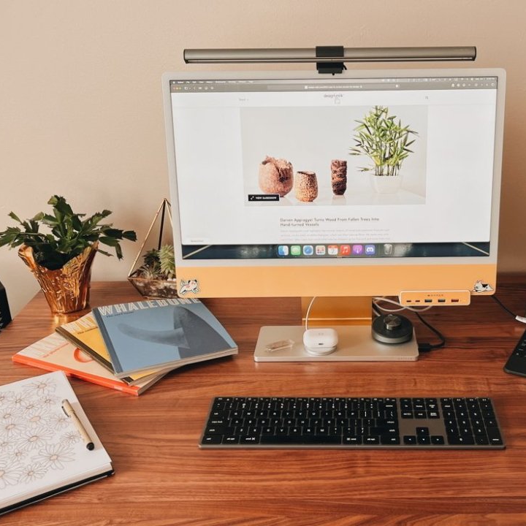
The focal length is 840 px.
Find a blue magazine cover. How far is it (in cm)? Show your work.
Pixel: (160, 333)
Endpoints: (100, 332), (229, 335)
Span in pixels = sqrt((229 - 100)^2 + (335 - 332)^2) = 129 px
Real span ≈ 21.0 cm
Distance from the camera = focal length * real span / span in pixels = 840 * 21.0 / 129 = 136.7 cm
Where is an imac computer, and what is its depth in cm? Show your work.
Pixel: (337, 193)
Endpoints: (172, 193), (497, 196)
Span in pixels = sqrt((497 - 172)^2 + (196 - 193)^2) = 325 px
Real span ≈ 50.6 cm
Distance from the camera = focal length * real span / span in pixels = 840 * 50.6 / 325 = 130.8 cm
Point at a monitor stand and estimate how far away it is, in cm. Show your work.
Pixel: (347, 334)
Endpoints: (259, 336), (413, 338)
Span in pixels = sqrt((413 - 259)^2 + (338 - 336)^2) = 154 px
Real span ≈ 25.6 cm
Distance from the camera = focal length * real span / span in pixels = 840 * 25.6 / 154 = 139.6 cm
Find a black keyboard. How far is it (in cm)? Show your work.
Pixel: (352, 422)
Endpoints: (209, 422), (497, 425)
Span in pixels = sqrt((497 - 209)^2 + (425 - 422)^2) = 288 px
Real span ≈ 40.1 cm
Distance from the camera = focal length * real span / span in pixels = 840 * 40.1 / 288 = 117.0 cm
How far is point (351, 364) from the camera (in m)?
1.322
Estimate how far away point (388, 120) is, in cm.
127.3
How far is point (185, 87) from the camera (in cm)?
125.6
